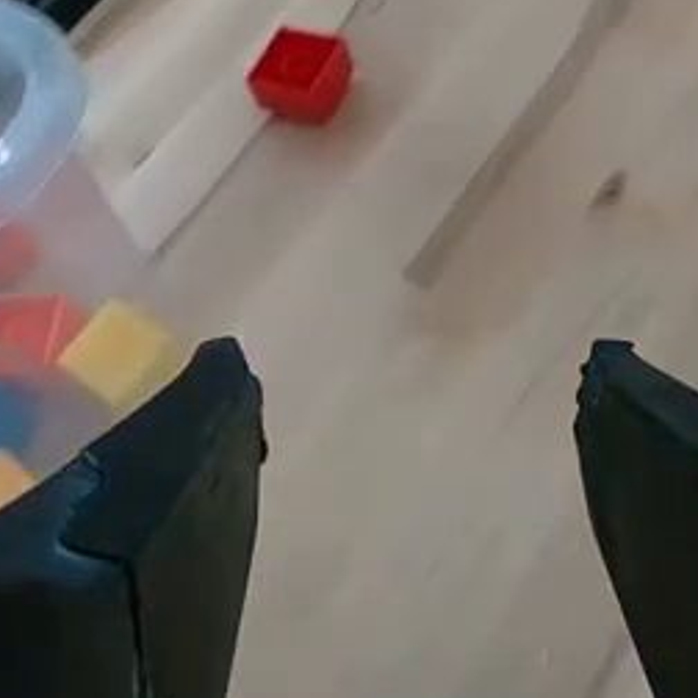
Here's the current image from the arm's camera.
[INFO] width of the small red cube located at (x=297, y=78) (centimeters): 3.8
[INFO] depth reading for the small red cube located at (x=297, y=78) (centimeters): 37.0
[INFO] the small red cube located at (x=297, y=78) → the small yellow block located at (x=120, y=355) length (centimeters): 13.7
